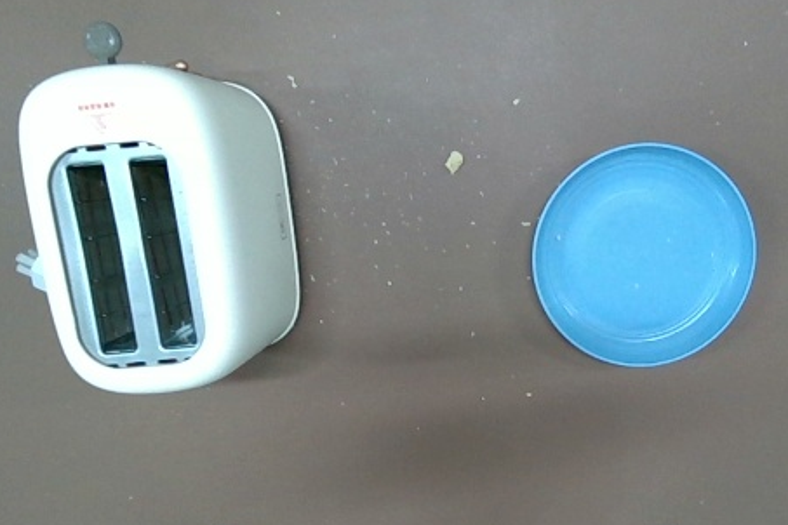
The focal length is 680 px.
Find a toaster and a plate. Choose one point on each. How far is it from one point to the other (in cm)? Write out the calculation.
Toaster: at (166, 265), depth ≈ 47.9 cm
Plate: at (646, 235), depth ≈ 60.7 cm
Offset in the image plane ≈ 37.2 cm
Depth offset = 60.7 − 47.9 = 12.8 cm
Straight-line distance = √(offset in the image plane² + depth offset²) = √(37.2² + 12.8²) = 39.3 cm
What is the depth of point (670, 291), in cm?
61.6
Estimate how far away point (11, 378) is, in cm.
62.5
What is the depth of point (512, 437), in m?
0.644
